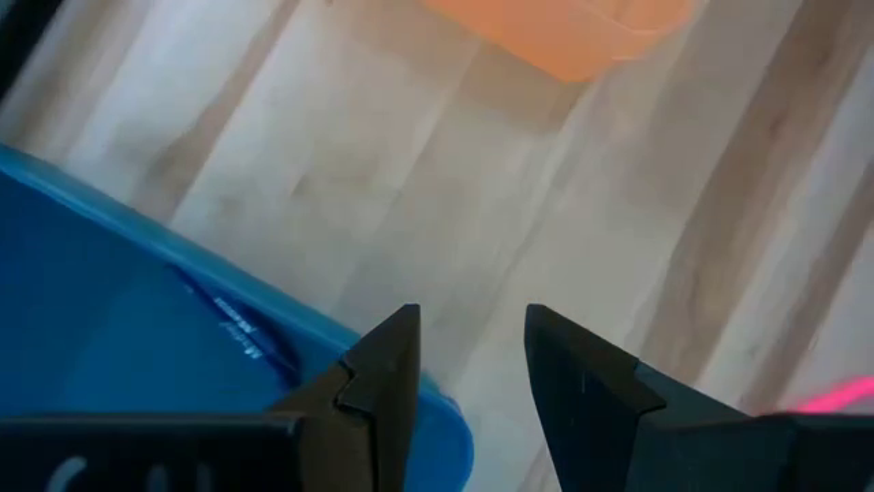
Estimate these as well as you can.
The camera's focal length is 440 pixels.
Image-frame vertical shift to point the gripper at the orange bin at pixel x=571, y=36 = up
forward gap from fingertips along the gripper's axis to the blue bin at pixel x=116, y=347 = 8 cm
sideways move to the orange bin at pixel x=571, y=36 = right 4 cm
depth of the orange bin at pixel x=571, y=36 = 18 cm
offset from gripper axis to the blue bin at pixel x=116, y=347 = left 16 cm, down 6 cm
